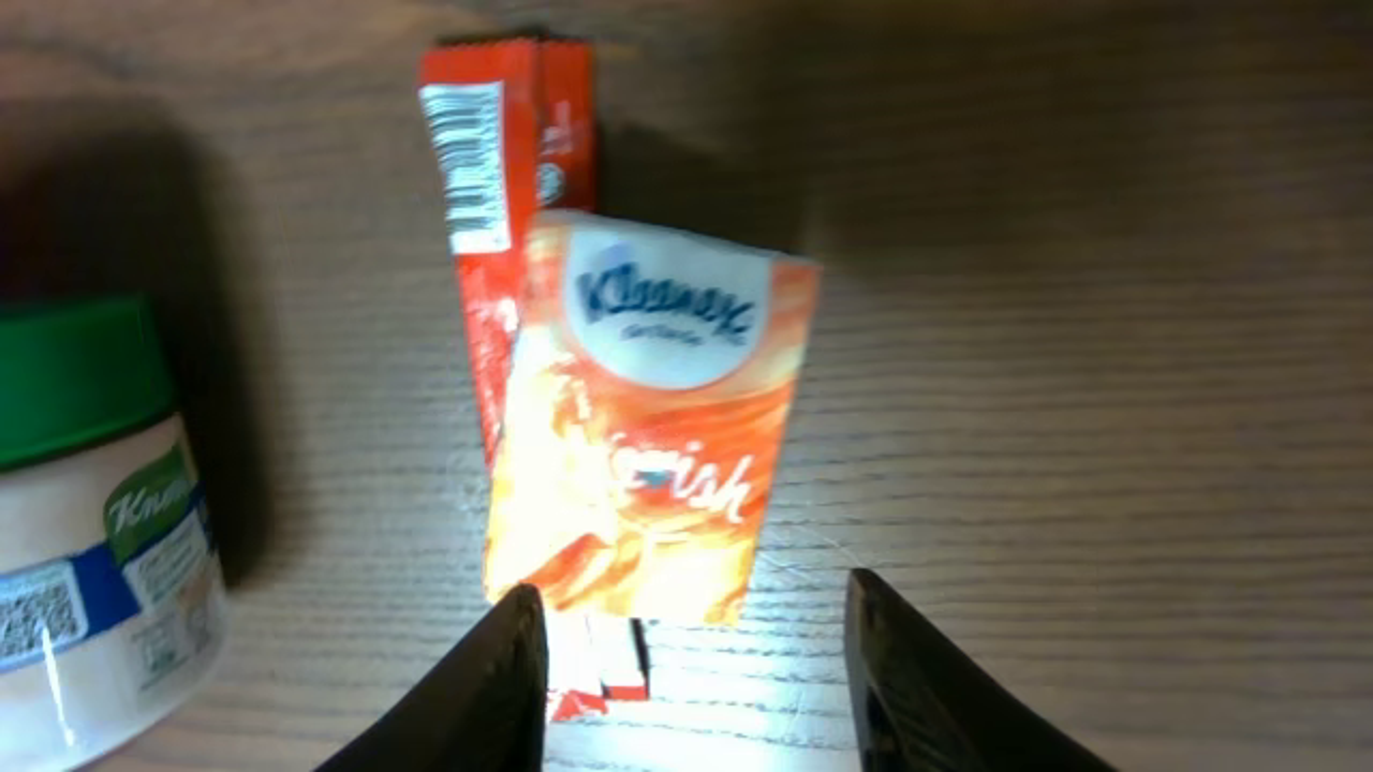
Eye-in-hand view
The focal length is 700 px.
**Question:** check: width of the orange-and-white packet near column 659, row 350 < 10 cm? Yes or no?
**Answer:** yes

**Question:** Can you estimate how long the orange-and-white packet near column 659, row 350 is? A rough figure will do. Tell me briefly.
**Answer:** It comes to about 7 cm.

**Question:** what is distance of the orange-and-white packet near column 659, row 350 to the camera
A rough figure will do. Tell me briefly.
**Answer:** The camera is 11 cm from the orange-and-white packet near column 659, row 350.

